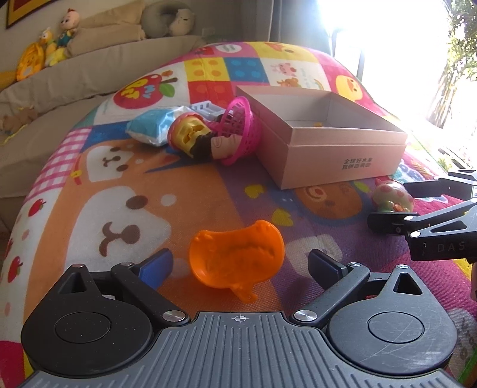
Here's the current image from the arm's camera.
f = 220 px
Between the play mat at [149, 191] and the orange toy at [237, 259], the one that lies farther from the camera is the play mat.
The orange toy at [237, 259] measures 5.7 centimeters across.
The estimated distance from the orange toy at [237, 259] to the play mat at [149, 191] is 13.8 centimeters.
